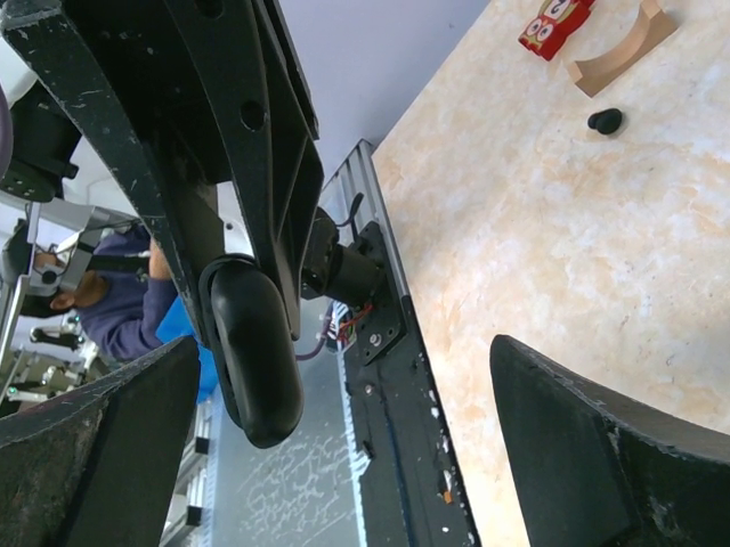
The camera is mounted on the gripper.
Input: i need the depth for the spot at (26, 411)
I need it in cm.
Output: around 8.7cm
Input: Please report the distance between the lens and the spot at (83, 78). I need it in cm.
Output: around 14.4cm
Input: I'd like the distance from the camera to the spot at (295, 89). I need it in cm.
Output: around 19.3cm
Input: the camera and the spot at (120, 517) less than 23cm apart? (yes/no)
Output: yes
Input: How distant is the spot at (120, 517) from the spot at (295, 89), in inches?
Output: around 6.1in
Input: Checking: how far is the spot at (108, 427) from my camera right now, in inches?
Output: around 3.6in
